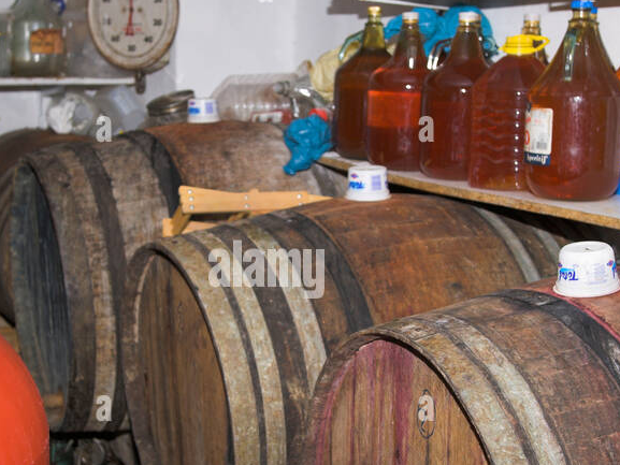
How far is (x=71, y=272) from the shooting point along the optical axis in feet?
9.97

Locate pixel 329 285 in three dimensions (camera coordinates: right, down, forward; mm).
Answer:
(43, 119, 2285)

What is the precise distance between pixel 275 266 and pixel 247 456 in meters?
0.43

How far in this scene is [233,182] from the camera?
3.10 metres

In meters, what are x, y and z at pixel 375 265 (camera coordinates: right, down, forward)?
(0.15, 0.08, 2.29)

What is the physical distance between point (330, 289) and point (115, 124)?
2905 mm

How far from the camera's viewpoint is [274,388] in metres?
2.20

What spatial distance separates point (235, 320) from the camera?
2235 millimetres

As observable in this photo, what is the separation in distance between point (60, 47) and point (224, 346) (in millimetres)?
3240

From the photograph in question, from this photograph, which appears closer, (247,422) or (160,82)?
(247,422)

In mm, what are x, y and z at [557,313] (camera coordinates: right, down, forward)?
(415, 137, 1734)

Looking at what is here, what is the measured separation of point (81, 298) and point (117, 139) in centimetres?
65

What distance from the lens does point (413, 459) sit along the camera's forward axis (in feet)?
5.84

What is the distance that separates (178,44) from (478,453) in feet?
11.3

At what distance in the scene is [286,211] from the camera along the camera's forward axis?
8.48 ft

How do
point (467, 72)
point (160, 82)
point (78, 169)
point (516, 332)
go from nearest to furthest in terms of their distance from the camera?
point (516, 332)
point (467, 72)
point (78, 169)
point (160, 82)

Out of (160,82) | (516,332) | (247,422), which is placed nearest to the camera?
(516,332)

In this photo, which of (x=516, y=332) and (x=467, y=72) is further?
(x=467, y=72)

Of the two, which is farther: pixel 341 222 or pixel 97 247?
pixel 97 247

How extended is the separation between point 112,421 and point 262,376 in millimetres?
1147

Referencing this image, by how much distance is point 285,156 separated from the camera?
10.6ft

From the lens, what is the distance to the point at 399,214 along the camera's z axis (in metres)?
2.45

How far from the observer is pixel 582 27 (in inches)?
88.1
